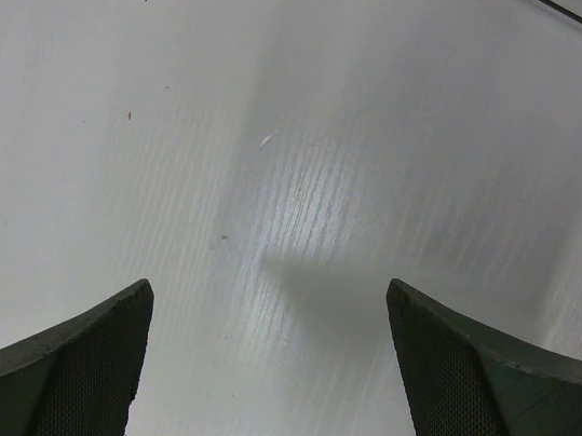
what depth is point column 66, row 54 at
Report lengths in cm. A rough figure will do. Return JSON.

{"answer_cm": 23}

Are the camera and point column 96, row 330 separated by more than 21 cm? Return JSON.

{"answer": false}

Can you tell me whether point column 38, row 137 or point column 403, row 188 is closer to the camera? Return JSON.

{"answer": "point column 403, row 188"}

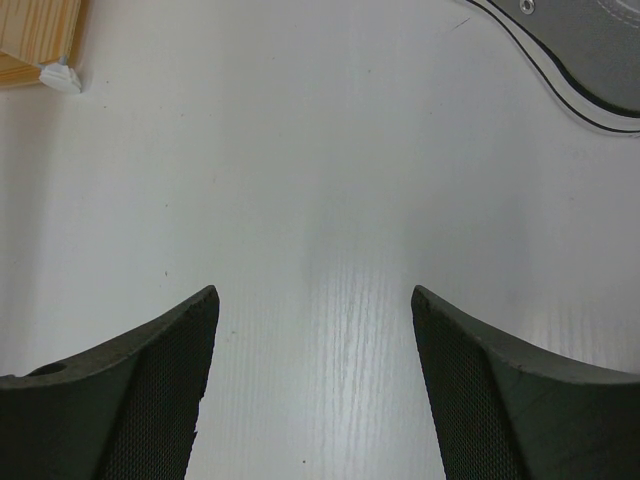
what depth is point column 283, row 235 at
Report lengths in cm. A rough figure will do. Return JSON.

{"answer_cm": 28}

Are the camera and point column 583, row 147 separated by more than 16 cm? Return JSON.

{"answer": true}

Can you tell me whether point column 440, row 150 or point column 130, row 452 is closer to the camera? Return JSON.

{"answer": "point column 130, row 452"}

